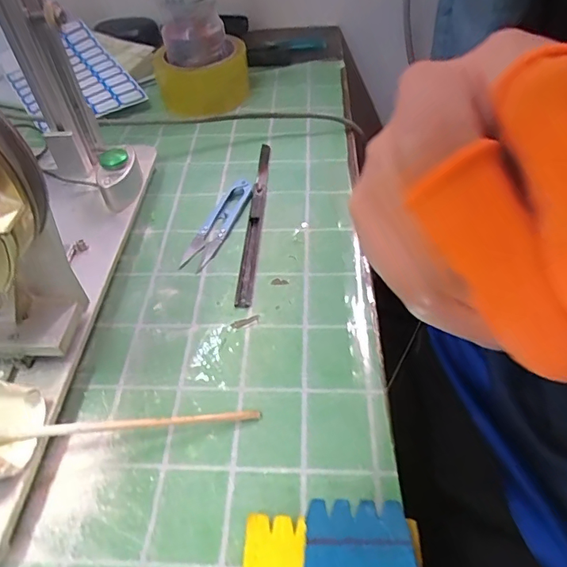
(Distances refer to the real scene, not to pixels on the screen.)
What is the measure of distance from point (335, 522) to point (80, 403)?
0.561 feet

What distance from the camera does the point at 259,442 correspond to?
269mm

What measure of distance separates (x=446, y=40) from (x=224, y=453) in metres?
0.577

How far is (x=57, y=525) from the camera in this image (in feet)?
0.805

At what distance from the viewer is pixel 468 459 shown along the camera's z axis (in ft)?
1.077

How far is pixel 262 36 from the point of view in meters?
0.608

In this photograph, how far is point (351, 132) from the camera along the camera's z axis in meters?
0.472

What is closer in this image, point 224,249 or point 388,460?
point 388,460

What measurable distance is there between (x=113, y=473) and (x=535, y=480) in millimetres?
244

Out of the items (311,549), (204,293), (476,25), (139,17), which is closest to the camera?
(311,549)

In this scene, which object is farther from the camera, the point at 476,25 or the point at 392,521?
the point at 476,25

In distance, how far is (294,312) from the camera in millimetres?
328

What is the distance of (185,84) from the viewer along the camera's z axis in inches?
18.55

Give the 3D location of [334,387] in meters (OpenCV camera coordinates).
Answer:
(0.031, 0.063, 0.290)

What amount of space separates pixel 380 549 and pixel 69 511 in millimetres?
160

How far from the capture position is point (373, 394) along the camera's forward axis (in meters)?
0.285

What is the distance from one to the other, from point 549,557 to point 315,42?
56.3 centimetres

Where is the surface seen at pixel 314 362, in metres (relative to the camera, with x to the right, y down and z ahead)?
(0.019, 0.050, 0.301)

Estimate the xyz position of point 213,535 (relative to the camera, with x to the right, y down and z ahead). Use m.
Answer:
(-0.035, 0.126, 0.238)

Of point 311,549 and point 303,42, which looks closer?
point 311,549

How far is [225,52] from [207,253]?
251 mm

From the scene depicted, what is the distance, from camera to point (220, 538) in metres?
0.237

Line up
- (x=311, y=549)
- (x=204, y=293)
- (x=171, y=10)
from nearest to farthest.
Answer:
(x=311, y=549), (x=204, y=293), (x=171, y=10)
